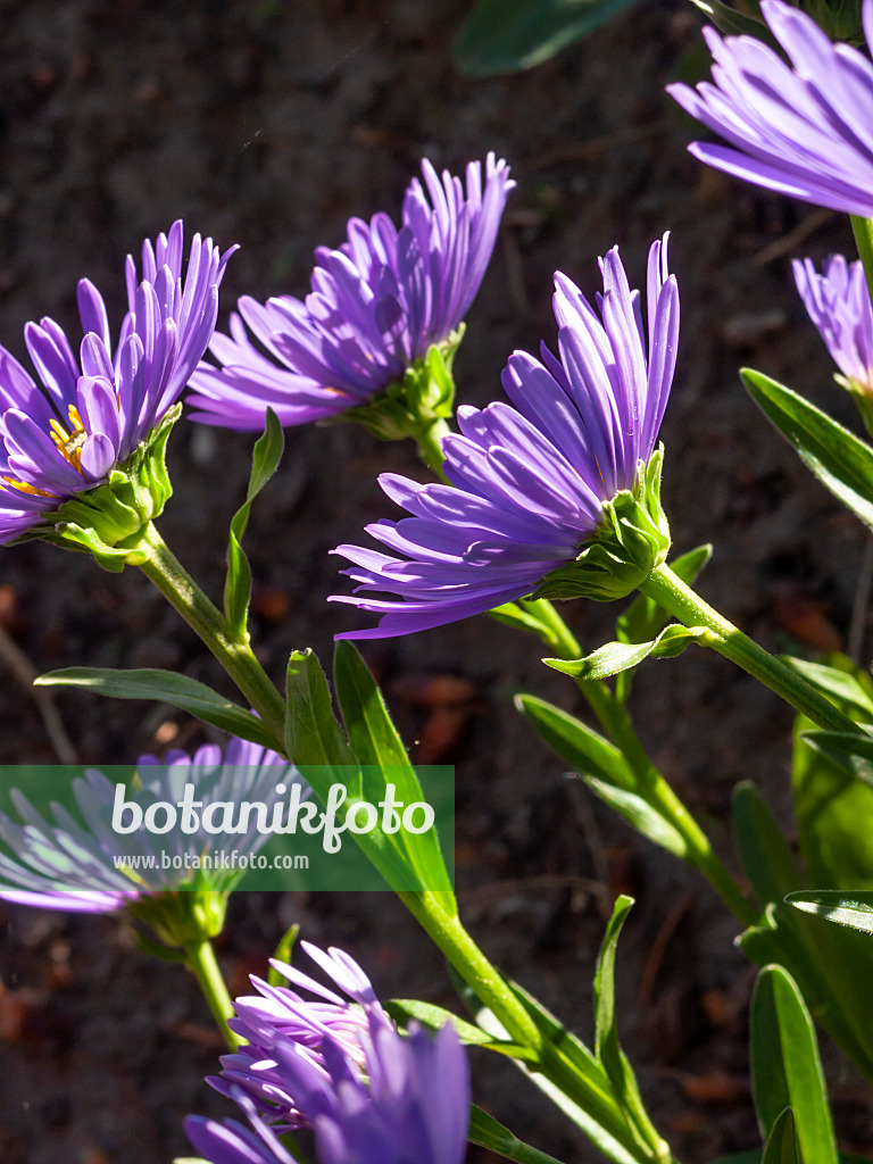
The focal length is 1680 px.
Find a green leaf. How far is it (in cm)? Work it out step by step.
Pixel: (383, 761)
Edges: (337, 643), (452, 898)
Apparent size = √((452 − 337)² + (898 − 643)²) = 280 px
True size ≈ 2.5 cm
Distance = focal length × true size ÷ apparent size = 1680 × 2.5 ÷ 280 = 15.0 cm
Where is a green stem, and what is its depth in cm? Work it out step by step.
Pixel: (647, 770)
Edges: (535, 601), (749, 923)
Apparent size = √((749 − 535)² + (923 − 601)²) = 387 px
True size ≈ 4.0 cm
Distance = focal length × true size ÷ apparent size = 1680 × 4.0 ÷ 387 = 17.4 cm
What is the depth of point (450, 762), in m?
0.254
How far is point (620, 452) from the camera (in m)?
0.133
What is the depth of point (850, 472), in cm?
15.4
